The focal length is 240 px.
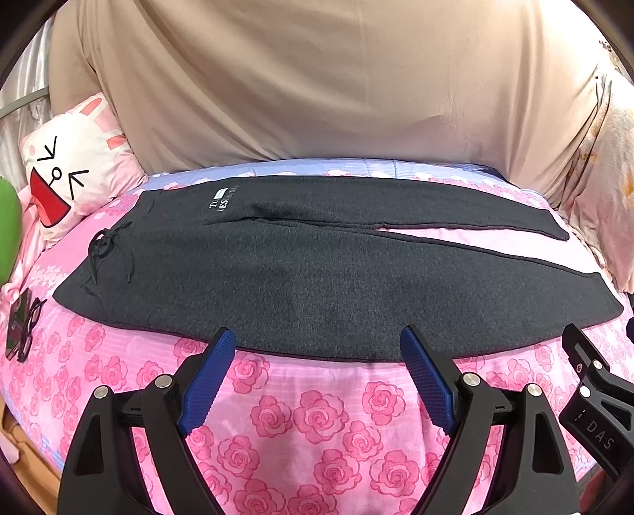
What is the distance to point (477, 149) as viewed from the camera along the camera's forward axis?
0.486 meters

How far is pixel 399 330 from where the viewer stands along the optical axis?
0.656 feet

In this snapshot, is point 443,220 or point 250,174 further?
point 250,174

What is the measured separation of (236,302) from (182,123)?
0.501 meters

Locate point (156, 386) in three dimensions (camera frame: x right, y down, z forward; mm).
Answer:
(-56, 41, 64)

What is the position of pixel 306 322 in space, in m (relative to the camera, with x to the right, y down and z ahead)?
(-0.010, 0.048, 0.209)

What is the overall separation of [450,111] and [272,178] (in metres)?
0.406

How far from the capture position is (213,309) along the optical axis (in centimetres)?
21.6

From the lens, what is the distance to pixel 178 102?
396 mm

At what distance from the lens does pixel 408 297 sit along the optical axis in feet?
0.751

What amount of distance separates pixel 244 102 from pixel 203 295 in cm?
41.3

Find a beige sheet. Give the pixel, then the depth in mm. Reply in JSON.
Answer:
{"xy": [337, 79], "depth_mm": 357}

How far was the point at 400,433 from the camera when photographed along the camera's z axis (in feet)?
0.451

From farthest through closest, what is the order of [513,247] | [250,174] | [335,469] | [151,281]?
[250,174] → [513,247] → [151,281] → [335,469]

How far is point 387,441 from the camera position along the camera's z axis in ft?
0.439

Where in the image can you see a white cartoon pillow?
(74,166)

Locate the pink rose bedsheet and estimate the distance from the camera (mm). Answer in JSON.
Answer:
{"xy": [301, 419], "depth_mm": 150}

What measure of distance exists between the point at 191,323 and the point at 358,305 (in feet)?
0.512

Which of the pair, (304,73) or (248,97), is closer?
(304,73)

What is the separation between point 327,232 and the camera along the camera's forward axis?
0.292 meters
